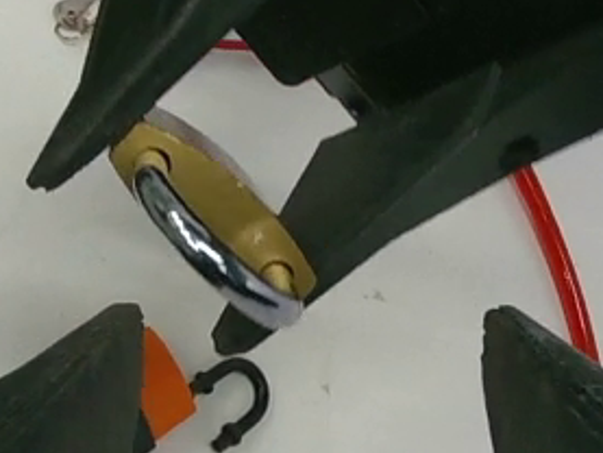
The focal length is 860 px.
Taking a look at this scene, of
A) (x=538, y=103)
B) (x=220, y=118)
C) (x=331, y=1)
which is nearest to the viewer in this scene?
(x=538, y=103)

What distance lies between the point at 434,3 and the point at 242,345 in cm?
9.0

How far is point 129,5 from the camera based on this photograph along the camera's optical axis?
0.628 ft

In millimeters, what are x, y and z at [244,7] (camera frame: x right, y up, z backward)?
(-11, 42, -164)

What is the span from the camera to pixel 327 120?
18.39 inches

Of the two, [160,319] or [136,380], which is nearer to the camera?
[136,380]

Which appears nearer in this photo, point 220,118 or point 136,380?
point 136,380

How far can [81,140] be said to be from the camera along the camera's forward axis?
0.161 m

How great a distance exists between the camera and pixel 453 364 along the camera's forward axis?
17.97 inches

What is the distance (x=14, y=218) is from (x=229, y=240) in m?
0.224

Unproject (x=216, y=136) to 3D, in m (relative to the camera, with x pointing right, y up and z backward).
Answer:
(-0.042, 0.045, -0.424)

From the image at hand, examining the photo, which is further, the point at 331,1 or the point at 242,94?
the point at 242,94

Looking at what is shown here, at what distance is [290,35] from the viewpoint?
0.719ft

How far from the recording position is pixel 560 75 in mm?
180

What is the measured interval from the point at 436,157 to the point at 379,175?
16mm

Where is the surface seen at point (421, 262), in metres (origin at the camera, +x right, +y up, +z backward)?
(0.066, -0.020, -0.468)

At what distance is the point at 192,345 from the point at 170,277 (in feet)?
0.104

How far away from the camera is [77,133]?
162 millimetres

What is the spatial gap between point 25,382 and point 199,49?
3.08 inches

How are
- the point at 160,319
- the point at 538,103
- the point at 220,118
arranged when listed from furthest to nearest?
the point at 220,118 → the point at 160,319 → the point at 538,103

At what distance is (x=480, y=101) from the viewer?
0.189m

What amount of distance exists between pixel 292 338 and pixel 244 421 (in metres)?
0.051

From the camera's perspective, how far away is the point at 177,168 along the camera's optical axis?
0.157m
